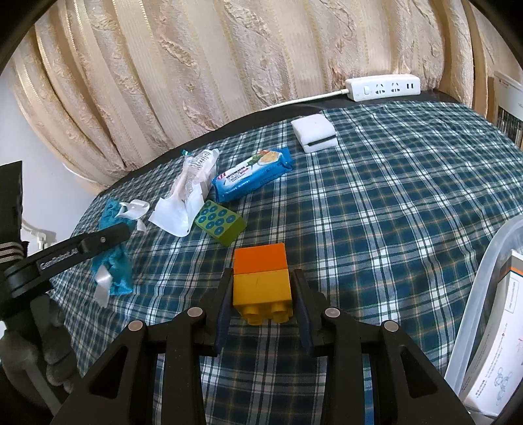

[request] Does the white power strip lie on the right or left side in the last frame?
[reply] Right.
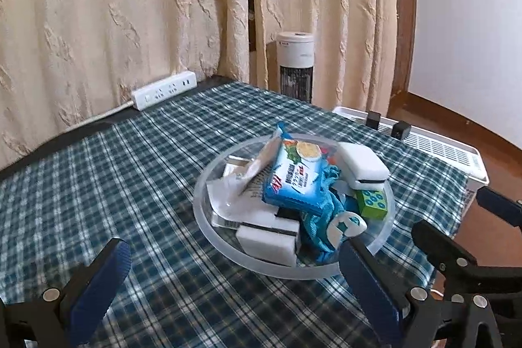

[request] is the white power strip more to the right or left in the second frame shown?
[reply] Left.
